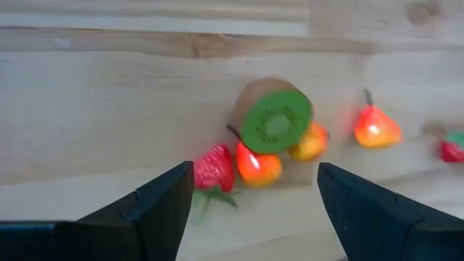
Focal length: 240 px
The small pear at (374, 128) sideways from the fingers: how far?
right 4.1 inches
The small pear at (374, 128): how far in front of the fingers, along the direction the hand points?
3.2 inches
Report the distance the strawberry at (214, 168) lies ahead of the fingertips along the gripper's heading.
1.5 inches
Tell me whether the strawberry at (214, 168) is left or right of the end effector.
left
